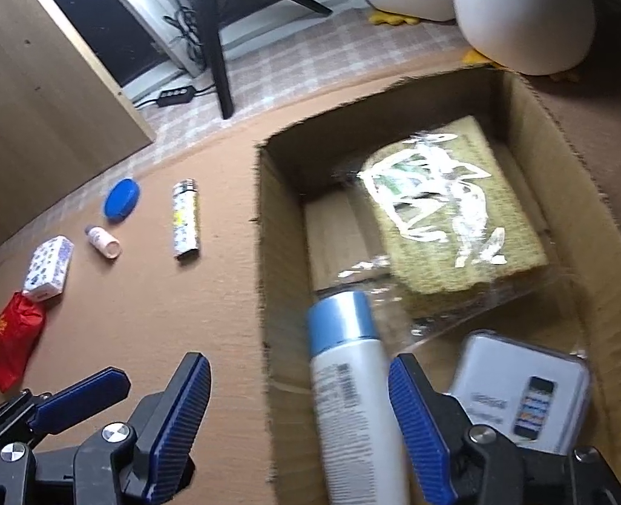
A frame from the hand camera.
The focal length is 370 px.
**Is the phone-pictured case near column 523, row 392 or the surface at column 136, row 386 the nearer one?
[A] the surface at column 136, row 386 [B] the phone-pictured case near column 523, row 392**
[B] the phone-pictured case near column 523, row 392

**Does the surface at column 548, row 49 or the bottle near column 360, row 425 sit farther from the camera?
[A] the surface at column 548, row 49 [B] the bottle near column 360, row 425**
[A] the surface at column 548, row 49

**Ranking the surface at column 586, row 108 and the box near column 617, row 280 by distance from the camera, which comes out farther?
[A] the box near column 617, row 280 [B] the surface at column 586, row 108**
[B] the surface at column 586, row 108

